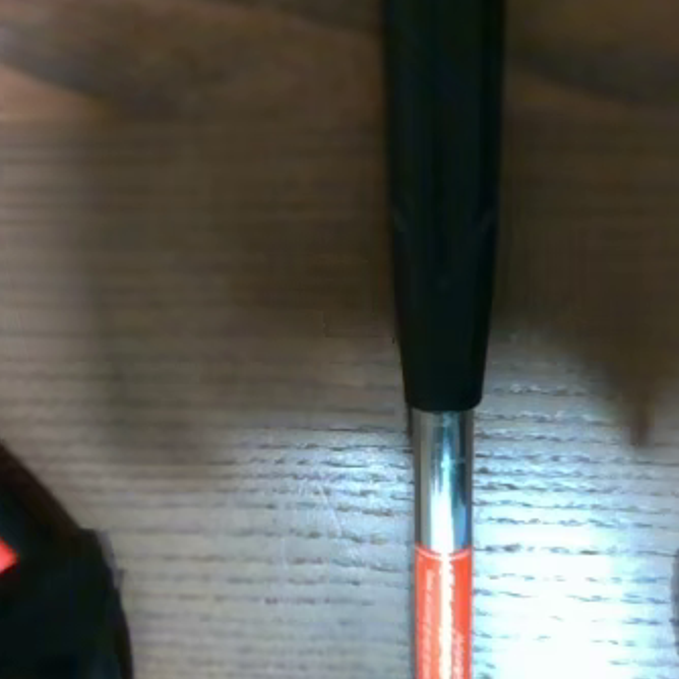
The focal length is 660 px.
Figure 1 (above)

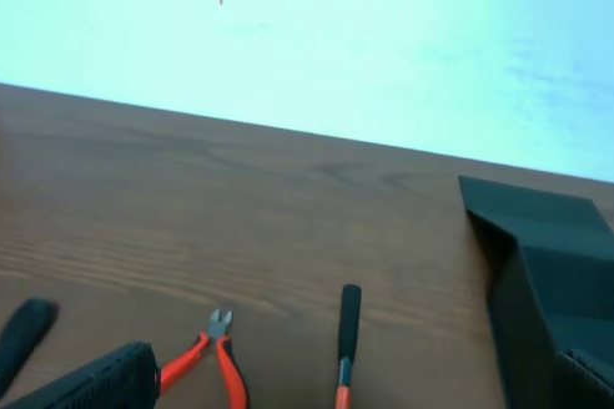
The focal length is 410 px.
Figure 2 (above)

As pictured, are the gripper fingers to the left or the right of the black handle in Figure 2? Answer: Right
